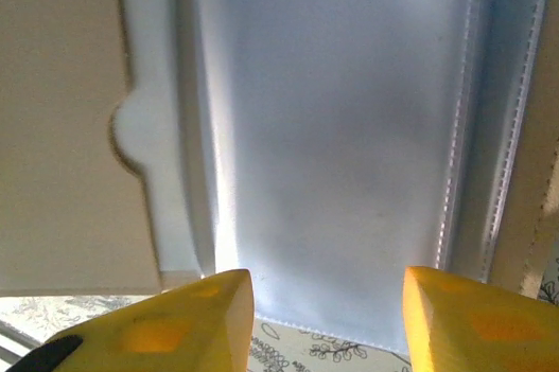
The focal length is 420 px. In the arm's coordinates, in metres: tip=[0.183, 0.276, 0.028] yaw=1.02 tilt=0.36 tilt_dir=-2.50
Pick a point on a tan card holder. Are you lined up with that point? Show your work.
Tan card holder: at (67, 227)
Spot straight below the gripper: (339, 267)
Error right in the image: about -0.076 m
Error up in the image: about 0.004 m
Image right, in the arm's axes = (cos(yaw), sin(yaw)) = (cos(1.02), sin(1.02)) = (0.523, 0.852)
Image up, in the arm's axes = (-sin(yaw), cos(yaw)) = (-0.852, 0.523)
Move = error right * image right + error up * image up = -0.076 * (0.523, 0.852) + 0.004 * (-0.852, 0.523) = (-0.043, -0.063) m
Target = tip + move = (0.183, 0.276) + (-0.043, -0.063) = (0.140, 0.213) m
Length of the move = sqrt((-0.043)^2 + (-0.063)^2) = 0.076 m
Lined up (within 0.02 m)? 0.076 >= 0.02, so no
